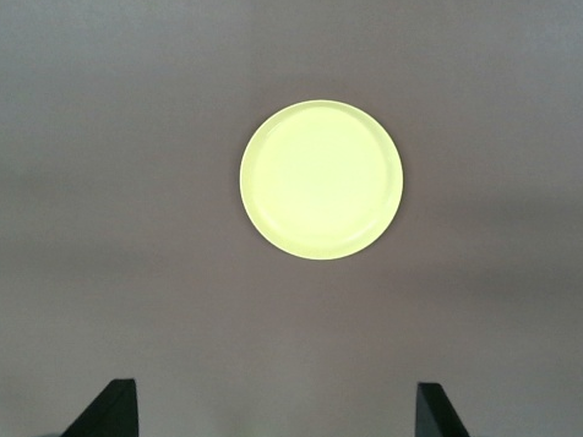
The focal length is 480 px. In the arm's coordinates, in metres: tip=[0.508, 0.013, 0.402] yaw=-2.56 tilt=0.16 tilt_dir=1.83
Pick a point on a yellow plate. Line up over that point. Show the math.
Yellow plate: at (322, 168)
Spot straight below the gripper: (317, 179)
Error right in the picture ≈ 0.007 m
Error up in the picture ≈ 0.014 m
Picture right, in the arm's axes = (cos(yaw), sin(yaw)) = (cos(-2.56), sin(-2.56)) = (-0.836, -0.549)
Picture up, in the arm's axes = (-sin(yaw), cos(yaw)) = (0.549, -0.836)
Move = error right * picture right + error up * picture up = 0.007 * (-0.836, -0.549) + 0.014 * (0.549, -0.836) = (0.002, -0.016) m
Goal = tip + move = (0.508, 0.013) + (0.002, -0.016) = (0.510, -0.003) m
Distance to move = sqrt(0.002^2 + (-0.016)^2) = 0.016 m
Lined up before moving (within 0.02 m)? 0.016 < 0.02, so yes
